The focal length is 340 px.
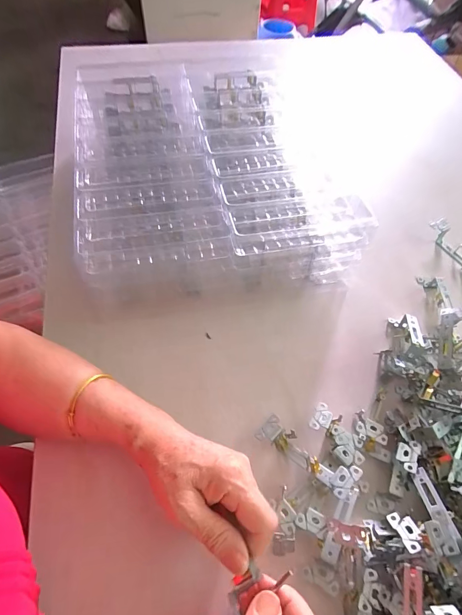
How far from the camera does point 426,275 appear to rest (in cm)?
51.2

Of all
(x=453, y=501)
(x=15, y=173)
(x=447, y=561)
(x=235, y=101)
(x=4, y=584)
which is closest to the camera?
(x=4, y=584)

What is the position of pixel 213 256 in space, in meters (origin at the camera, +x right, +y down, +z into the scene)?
(-0.021, -0.055, 0.407)

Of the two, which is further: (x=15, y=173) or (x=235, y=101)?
(x=15, y=173)

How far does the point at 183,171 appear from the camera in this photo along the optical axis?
0.49 meters

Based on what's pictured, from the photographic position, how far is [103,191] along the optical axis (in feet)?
1.49

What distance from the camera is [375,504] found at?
323 mm

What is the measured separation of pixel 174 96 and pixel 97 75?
4.78 inches

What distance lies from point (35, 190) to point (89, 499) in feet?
2.55

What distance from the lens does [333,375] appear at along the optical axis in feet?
1.33

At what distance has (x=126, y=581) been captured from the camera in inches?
10.98

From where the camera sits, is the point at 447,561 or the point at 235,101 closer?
the point at 447,561

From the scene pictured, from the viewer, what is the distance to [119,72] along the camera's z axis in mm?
602

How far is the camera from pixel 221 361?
0.42m

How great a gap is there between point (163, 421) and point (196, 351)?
0.13m

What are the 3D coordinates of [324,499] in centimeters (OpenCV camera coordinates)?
(9.4, 19.4, 32.3)

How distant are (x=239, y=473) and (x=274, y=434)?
0.10m

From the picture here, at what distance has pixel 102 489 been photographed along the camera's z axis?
0.32 m

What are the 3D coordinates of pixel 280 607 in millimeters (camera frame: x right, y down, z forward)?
(34, 209, 215)

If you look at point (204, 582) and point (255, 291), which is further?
point (255, 291)

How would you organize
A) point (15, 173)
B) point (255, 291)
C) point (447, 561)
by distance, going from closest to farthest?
1. point (447, 561)
2. point (255, 291)
3. point (15, 173)

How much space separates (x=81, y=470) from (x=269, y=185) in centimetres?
41.8

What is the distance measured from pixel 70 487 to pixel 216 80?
0.64 metres
